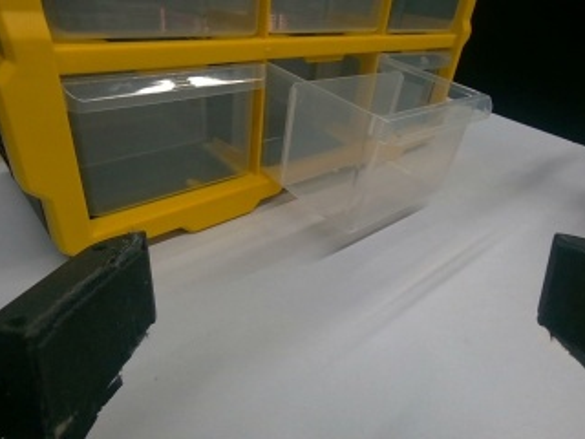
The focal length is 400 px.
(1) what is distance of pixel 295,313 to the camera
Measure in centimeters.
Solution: Close to 22.5 cm.
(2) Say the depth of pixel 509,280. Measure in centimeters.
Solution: Maybe 26.9 cm.
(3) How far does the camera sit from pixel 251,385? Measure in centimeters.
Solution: It's roughly 18.6 cm from the lens.
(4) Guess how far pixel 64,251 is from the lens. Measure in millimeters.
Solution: About 222 mm from the camera.
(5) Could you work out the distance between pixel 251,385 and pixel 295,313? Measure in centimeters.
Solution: It comes to 5.0 cm.
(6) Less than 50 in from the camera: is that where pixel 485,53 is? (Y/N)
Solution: Y
